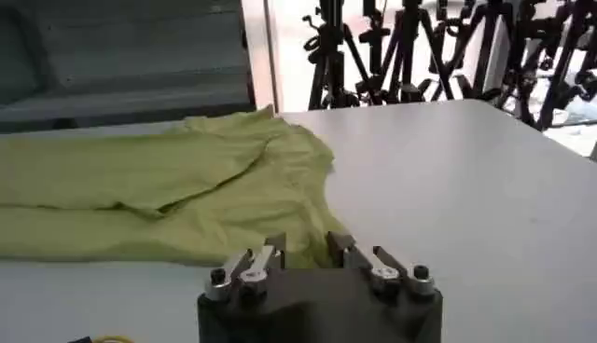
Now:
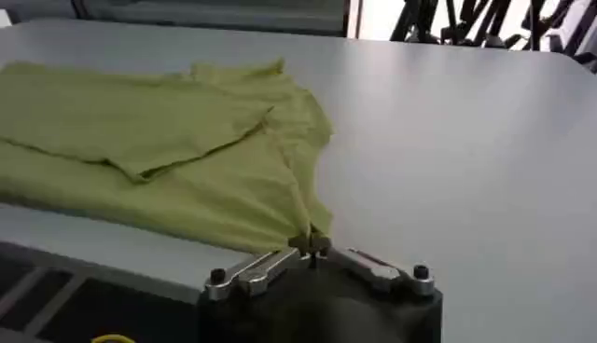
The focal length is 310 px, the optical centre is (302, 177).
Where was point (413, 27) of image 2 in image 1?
[326, 86]
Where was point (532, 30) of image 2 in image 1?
[439, 74]
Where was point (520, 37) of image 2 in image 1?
[431, 81]
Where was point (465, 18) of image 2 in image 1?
[376, 70]
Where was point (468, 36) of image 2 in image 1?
[383, 87]
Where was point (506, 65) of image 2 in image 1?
[424, 120]
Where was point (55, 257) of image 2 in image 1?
out of view
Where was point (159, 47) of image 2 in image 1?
out of view
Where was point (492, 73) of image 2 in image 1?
[412, 132]
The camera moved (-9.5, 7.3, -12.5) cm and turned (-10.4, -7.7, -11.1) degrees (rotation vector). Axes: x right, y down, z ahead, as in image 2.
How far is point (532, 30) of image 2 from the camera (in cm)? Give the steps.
Same point in image 1: (439, 74)
Lens distortion: small
Without the rotation = (439, 74) rotated by (10.4, 7.7, 11.1) degrees = (532, 34)
Disparity in y = 34 - 30 = 4 px, too small to triangulate
Depth ~ 106.2 cm
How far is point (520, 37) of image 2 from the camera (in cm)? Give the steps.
Same point in image 1: (431, 81)
Lens distortion: small
Without the rotation = (431, 81) rotated by (10.4, 7.7, 11.1) degrees = (520, 41)
Disparity in y = 41 - 37 = 4 px, too small to triangulate
Depth ~ 112.8 cm
